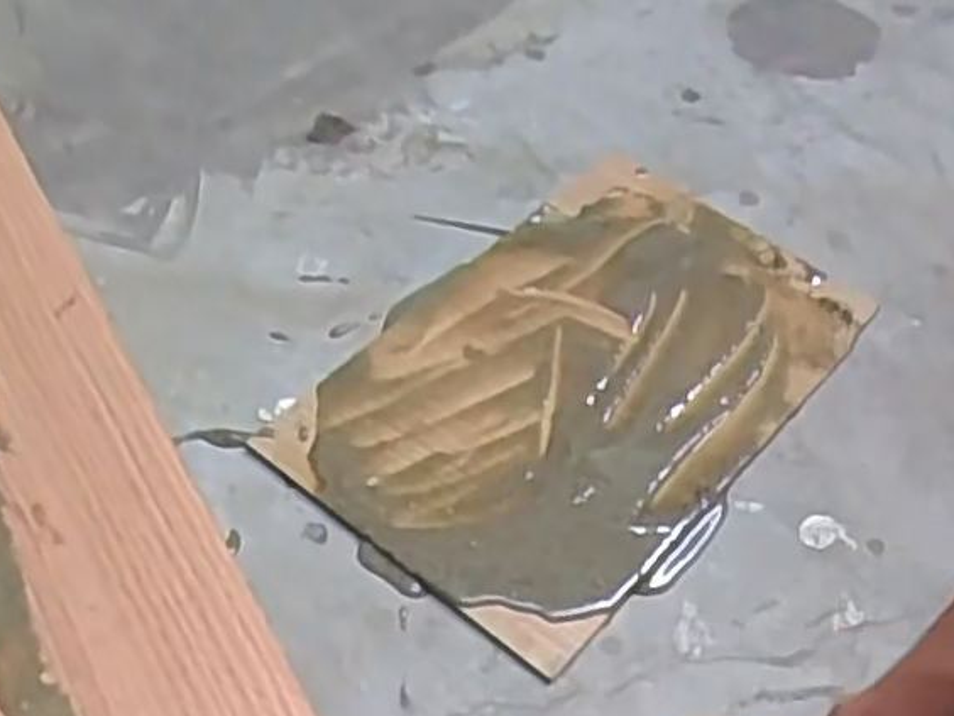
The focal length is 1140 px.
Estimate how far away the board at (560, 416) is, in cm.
70.3
